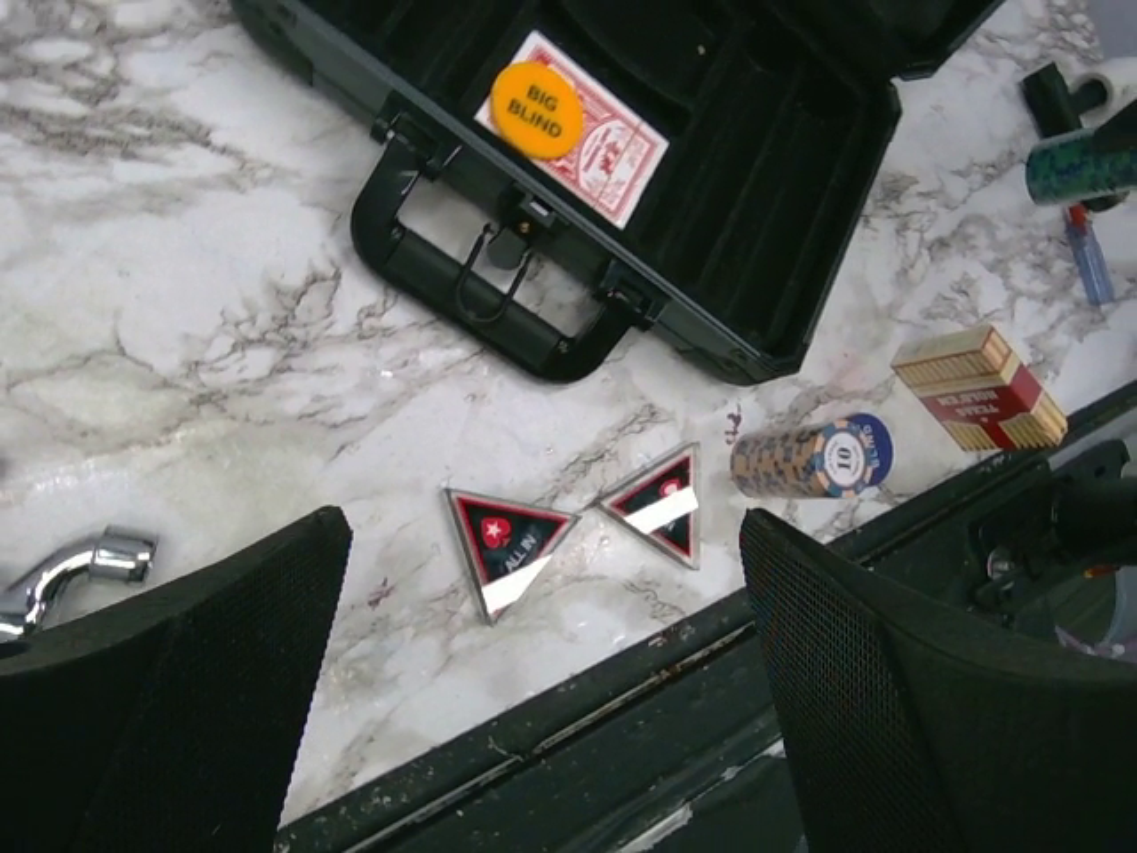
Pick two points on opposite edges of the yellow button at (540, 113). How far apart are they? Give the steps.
True span ≈ 4.9 cm
Edge pixels: (495, 79), (578, 141)
Span in the image = √((578 - 495)² + (141 - 79)²) = 104 px
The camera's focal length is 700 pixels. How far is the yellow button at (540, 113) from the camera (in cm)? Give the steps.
Distance from the camera = focal length × true span / span in the image = 700 × 4.9 / 104 = 33.0 cm
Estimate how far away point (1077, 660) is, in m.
0.072
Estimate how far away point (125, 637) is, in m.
0.081
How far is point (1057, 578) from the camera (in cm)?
50.9
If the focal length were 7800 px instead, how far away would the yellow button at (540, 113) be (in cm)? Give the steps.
Distance from the camera = focal length × true span / span in the image = 7800 × 4.9 / 104 = 367.5 cm
